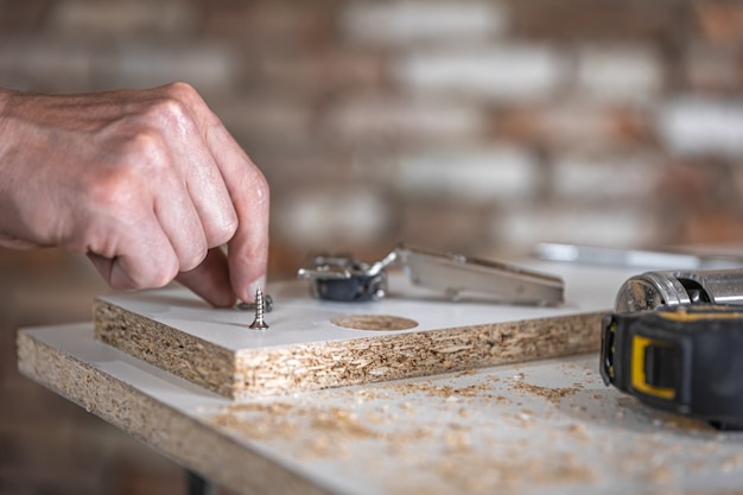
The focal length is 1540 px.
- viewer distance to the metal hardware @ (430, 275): 25.9 inches
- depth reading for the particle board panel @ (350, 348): 21.9 inches
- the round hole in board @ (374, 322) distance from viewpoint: 23.3 inches
